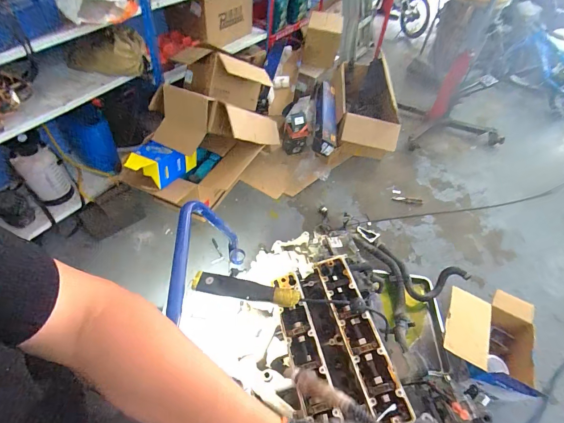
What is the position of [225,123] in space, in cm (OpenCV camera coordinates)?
(-27.7, -42.7, 154.3)

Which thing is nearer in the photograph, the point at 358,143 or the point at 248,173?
the point at 248,173

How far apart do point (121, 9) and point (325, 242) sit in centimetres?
133.7

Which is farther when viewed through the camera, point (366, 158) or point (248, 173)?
point (366, 158)

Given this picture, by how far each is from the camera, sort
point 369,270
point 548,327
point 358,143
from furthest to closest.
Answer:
point 358,143 → point 548,327 → point 369,270

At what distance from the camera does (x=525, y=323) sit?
1.451 metres

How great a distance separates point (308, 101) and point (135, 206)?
1.584 metres

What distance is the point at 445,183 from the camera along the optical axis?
2386 millimetres

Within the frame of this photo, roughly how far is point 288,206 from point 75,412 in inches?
69.94

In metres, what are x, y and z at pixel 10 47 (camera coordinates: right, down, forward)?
(-0.906, -0.544, 1.043)

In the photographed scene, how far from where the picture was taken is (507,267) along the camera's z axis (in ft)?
6.092

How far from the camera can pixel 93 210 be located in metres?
1.673

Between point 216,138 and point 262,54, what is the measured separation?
1.156m

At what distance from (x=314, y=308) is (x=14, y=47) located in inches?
51.66

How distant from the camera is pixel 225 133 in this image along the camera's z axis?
5.250 ft

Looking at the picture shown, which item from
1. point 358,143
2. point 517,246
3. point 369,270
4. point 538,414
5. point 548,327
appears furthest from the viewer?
point 358,143

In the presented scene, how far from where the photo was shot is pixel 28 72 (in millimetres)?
1299

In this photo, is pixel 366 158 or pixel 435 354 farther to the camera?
pixel 366 158

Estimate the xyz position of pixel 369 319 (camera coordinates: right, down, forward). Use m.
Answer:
(0.229, 0.283, 0.823)

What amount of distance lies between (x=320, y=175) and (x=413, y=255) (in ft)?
2.636

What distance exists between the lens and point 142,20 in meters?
1.597

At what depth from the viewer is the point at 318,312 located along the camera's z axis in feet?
3.148

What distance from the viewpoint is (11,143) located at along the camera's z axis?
1.388 meters
